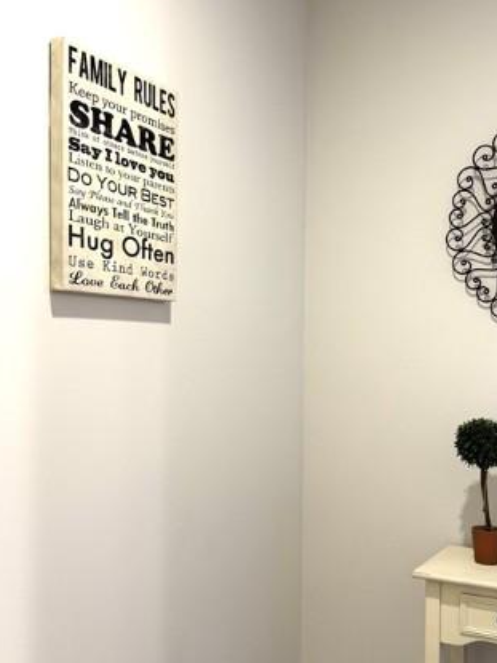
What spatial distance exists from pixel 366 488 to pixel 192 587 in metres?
0.69

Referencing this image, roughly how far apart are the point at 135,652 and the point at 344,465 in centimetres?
94

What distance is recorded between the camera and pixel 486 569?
218 cm

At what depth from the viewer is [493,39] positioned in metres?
2.45

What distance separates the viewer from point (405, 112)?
2577 mm

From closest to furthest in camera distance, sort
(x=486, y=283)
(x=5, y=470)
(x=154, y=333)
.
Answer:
(x=5, y=470) < (x=154, y=333) < (x=486, y=283)

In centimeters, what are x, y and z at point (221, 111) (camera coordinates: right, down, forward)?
(-7, -57, 230)

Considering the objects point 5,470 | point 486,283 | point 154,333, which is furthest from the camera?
point 486,283

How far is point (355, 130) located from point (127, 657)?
5.34 ft

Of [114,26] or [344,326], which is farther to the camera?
[344,326]

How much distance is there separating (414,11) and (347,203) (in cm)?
58

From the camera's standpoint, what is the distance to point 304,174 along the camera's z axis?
2.72 m

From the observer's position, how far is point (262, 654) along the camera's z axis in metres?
2.49

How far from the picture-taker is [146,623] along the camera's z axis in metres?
2.00

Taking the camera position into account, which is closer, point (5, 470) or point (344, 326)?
point (5, 470)

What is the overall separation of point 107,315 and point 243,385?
0.61m

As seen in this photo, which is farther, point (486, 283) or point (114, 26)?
point (486, 283)

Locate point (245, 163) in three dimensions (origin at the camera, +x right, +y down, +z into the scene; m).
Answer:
(-0.01, -0.46, 2.41)

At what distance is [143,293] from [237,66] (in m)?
0.78

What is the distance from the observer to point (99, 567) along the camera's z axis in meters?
1.87

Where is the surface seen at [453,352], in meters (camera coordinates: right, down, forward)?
(0.59, 0.06, 2.49)

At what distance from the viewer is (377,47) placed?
262cm

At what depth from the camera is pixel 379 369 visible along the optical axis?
260 cm
